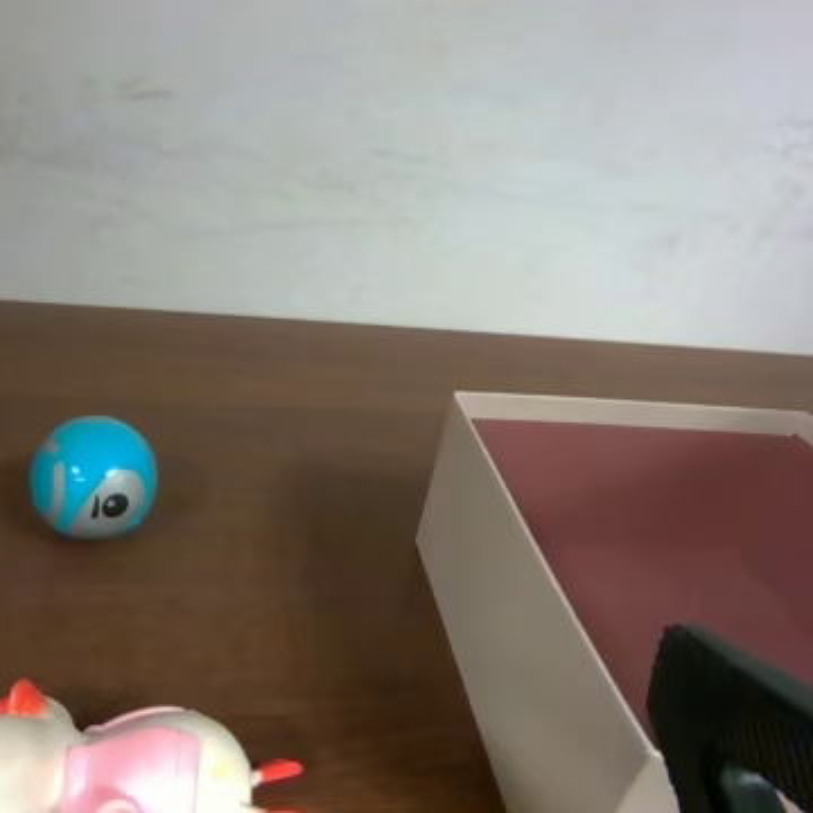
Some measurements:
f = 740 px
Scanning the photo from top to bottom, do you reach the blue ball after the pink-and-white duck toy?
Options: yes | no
no

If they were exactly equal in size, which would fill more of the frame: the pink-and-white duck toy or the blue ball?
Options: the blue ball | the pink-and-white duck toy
the pink-and-white duck toy

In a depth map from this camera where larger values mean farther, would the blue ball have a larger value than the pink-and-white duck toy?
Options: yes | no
yes

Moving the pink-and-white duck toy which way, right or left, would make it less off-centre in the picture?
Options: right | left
right

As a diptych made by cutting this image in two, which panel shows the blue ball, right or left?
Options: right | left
left

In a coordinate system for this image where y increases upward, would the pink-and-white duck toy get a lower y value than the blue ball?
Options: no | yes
yes

